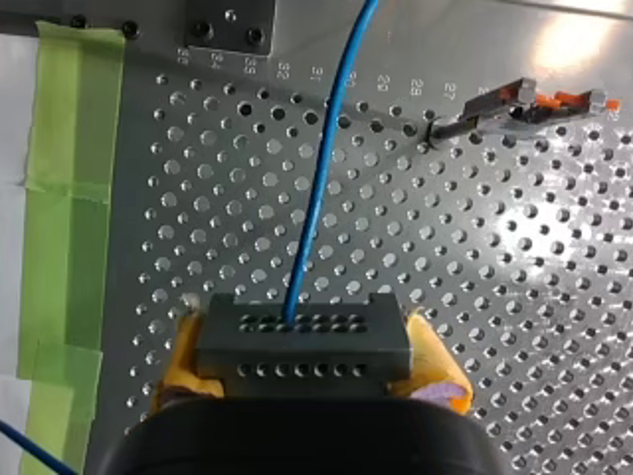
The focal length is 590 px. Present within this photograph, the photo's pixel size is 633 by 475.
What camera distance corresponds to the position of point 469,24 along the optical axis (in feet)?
1.181

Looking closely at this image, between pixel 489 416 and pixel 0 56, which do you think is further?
pixel 489 416

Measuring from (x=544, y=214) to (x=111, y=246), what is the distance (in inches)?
10.51

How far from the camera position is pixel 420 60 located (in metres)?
0.361

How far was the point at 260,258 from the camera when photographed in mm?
367

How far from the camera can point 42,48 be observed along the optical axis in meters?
0.349

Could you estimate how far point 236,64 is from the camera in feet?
1.165

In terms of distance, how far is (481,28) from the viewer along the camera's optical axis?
0.361 m

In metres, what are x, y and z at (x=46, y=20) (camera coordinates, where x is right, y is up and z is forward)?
(-0.160, 0.128, 0.353)

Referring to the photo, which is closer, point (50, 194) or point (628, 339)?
point (50, 194)

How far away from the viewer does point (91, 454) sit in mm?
374

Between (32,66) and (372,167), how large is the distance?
8.30 inches

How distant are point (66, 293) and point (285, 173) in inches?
6.11

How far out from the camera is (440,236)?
1.219ft

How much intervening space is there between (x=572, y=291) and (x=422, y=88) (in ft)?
0.517

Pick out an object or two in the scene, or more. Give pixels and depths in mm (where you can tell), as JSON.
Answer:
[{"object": "perforated metal table", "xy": [564, 297], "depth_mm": 379}, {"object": "clip", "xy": [521, 107]}, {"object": "dark grey connector", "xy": [303, 331]}]

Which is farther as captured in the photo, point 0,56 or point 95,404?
point 95,404

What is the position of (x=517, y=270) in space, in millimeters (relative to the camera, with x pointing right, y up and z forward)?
(125, -20, 376)
